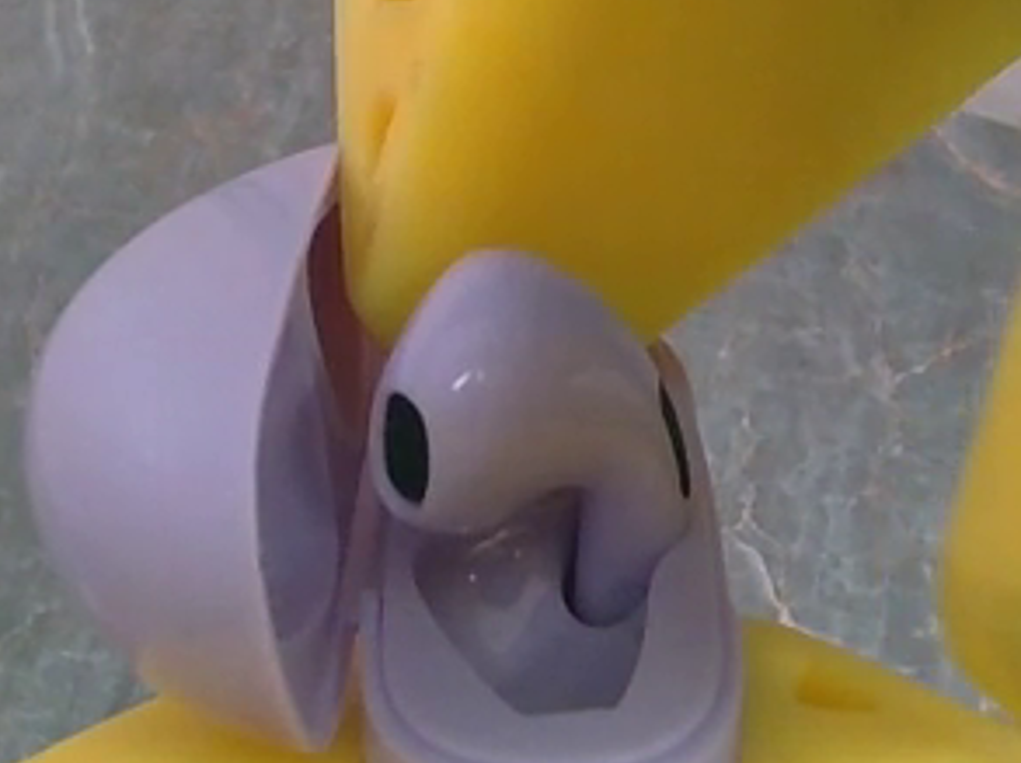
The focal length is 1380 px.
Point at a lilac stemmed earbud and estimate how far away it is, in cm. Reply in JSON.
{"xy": [517, 402], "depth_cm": 6.7}
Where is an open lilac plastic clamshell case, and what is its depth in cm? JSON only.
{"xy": [186, 475], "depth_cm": 6.1}
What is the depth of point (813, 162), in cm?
9.6
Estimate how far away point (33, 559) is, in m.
0.413
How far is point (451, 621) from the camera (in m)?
0.069
